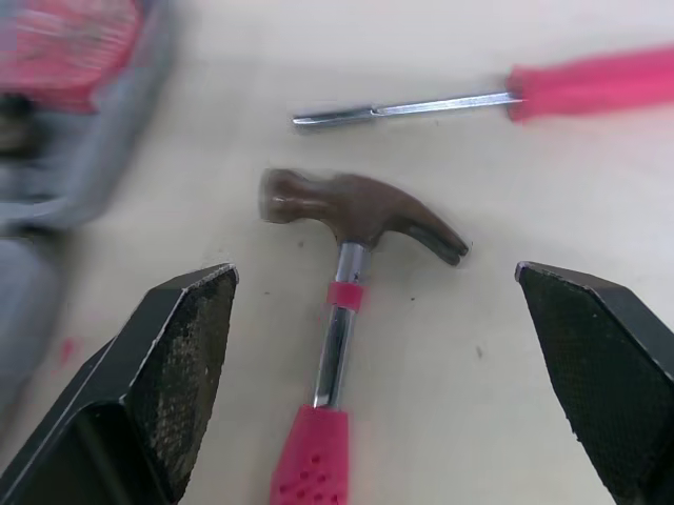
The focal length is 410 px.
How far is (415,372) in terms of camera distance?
5.15 inches

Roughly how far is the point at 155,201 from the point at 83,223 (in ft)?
0.083

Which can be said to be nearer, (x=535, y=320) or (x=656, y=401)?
(x=656, y=401)

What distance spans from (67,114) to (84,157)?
0.029m

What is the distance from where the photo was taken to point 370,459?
12.2 cm

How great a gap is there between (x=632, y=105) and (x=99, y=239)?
20.6 cm

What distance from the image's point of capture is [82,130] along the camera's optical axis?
0.163 metres

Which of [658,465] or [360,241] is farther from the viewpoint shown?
[360,241]

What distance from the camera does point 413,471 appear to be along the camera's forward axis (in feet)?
0.390

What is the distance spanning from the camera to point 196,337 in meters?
0.075

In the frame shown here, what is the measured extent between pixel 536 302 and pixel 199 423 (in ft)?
0.245

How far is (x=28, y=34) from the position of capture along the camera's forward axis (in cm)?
17.0

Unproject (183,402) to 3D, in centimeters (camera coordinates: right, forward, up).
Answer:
(-2.6, 6.9, -2.5)

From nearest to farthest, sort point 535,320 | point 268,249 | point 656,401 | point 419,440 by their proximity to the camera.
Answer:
point 656,401 → point 535,320 → point 419,440 → point 268,249

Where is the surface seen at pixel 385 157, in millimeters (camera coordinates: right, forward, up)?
(19, 163, 37)

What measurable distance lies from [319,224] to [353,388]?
0.059 metres

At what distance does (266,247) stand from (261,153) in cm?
4.1

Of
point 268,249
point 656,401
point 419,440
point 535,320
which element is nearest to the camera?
point 656,401

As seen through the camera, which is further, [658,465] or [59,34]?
[59,34]

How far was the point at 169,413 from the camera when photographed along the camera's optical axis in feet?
0.211

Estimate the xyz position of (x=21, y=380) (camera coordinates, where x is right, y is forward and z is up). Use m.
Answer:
(-0.096, 0.125, -0.040)

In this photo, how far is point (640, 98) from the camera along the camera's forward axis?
0.502 feet

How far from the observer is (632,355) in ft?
0.204
